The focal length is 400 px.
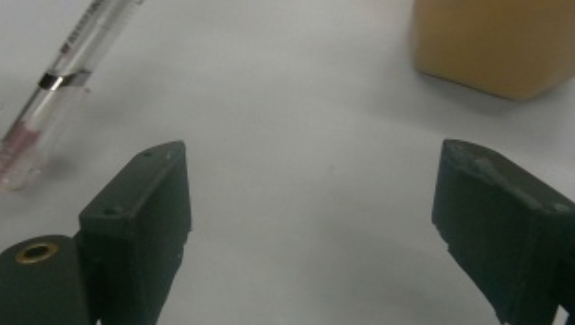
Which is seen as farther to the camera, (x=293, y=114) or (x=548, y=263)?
(x=293, y=114)

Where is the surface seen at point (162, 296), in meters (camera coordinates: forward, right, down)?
(0.079, -0.025, 0.027)

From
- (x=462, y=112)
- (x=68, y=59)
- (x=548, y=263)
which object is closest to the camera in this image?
(x=548, y=263)

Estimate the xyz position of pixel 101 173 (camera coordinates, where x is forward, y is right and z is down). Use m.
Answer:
(0.164, -0.077, 0.005)

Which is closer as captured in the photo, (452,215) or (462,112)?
(452,215)

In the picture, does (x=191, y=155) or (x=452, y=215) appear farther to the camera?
(x=191, y=155)

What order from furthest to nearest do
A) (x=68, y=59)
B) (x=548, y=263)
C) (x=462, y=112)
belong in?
(x=462, y=112), (x=68, y=59), (x=548, y=263)

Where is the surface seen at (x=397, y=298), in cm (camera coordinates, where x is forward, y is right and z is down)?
(13.0, 3.6, 4.5)

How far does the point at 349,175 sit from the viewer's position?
15.2 cm

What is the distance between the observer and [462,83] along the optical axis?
0.519 ft

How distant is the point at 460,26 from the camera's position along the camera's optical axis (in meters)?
0.134

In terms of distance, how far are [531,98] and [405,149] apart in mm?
55

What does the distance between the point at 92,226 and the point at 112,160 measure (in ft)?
0.352

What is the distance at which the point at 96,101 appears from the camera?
182 mm

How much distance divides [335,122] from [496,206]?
91 millimetres

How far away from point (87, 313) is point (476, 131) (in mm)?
145

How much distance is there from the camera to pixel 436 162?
150mm

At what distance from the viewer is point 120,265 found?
2.72 inches

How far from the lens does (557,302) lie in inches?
2.79

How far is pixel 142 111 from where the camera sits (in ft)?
0.580

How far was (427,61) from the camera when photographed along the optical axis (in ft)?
0.513

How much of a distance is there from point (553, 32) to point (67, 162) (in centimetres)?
18.6

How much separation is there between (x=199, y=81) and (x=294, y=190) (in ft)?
0.229
